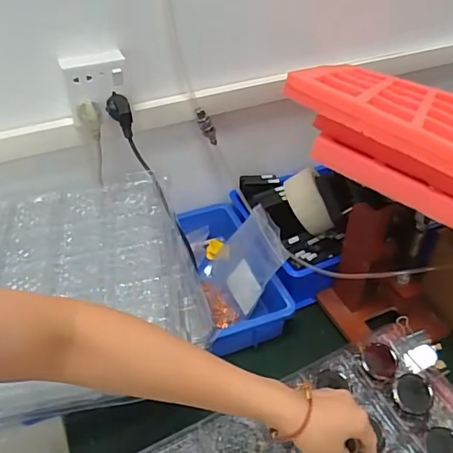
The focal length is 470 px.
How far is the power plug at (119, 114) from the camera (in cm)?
65.2
